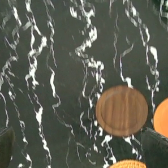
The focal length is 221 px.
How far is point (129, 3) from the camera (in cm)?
44.3
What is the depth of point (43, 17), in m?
0.49
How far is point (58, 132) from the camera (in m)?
0.40
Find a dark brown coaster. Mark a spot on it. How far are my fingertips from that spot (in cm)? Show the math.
Where the fingertips would meet: pixel (76, 133), depth ≈ 14.9 cm
Dark brown coaster: pixel (121, 110), depth ≈ 37.9 cm
Forward = object depth - fingertip depth = 37.9 - 14.9 = 23.0 cm
Right of the fingertips ≈ 7.6 cm
Down from the fingertips ≈ -1.1 cm
Straight-line distance = √(forward² + right² + down²) = √(23.0² + 7.6² + (-1.1)²) = 24.2 cm
